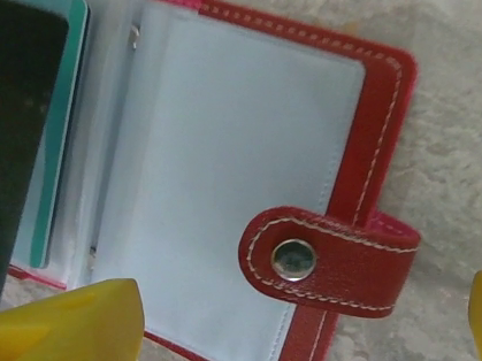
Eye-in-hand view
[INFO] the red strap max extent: 0.039 m
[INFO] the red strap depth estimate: 0.100 m
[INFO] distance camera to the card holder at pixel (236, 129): 0.124 m
